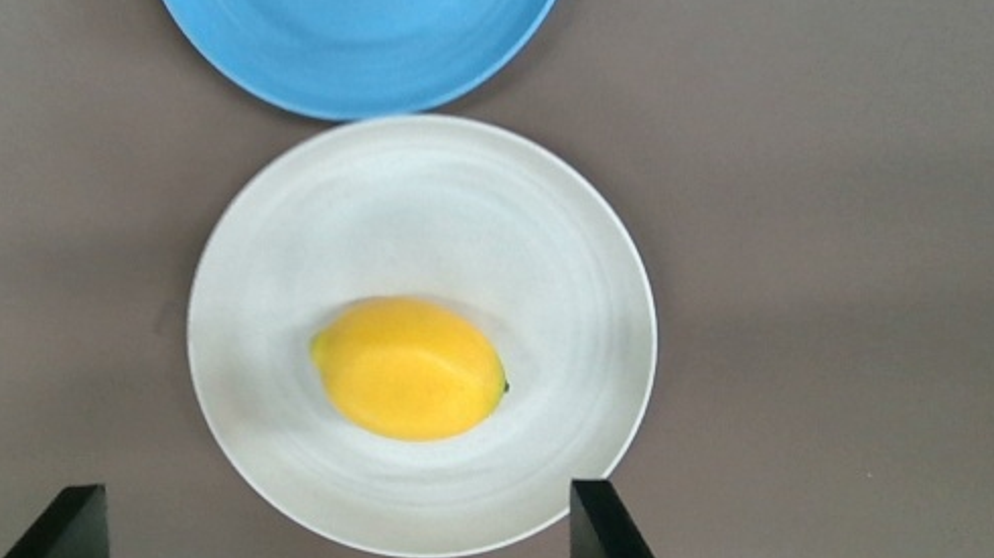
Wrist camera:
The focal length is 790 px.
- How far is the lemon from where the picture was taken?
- 0.338 m
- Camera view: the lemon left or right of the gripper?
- right
